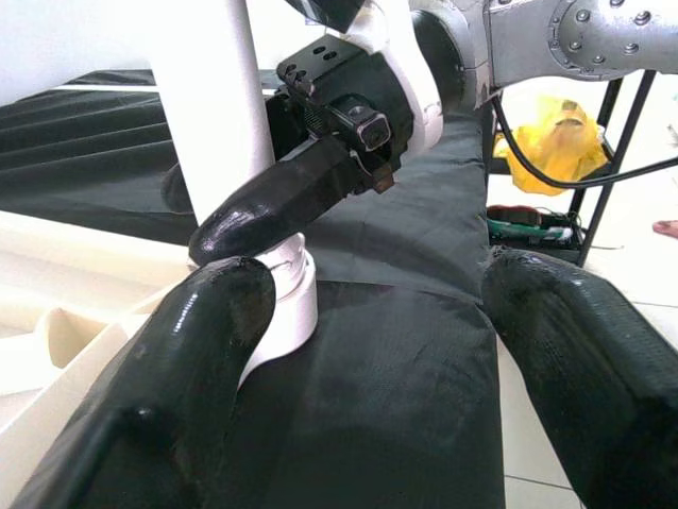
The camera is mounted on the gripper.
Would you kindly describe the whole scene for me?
A wrist camera looks out past two dark gripper fingers over a table draped in black material. Another robot arm with black fingers reaches in beside a white cylindrical object, and a cream-coloured tray with compartments sits at the left. In the background on the right, a dark-framed rack with a yellow bag stands on a pale tiled floor.
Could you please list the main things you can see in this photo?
Robot arm, black gripper fingers, white cylindrical object, black-covered table, cream tray, yellow bag, cable
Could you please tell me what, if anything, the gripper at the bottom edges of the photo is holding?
Its two fingers are apart with nothing clearly held between them, though the left one appears close to the white cylindrical object.
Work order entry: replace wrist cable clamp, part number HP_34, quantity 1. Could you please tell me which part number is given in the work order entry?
HP_34
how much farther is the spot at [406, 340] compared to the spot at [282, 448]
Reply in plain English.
Looks like 1.9 in.
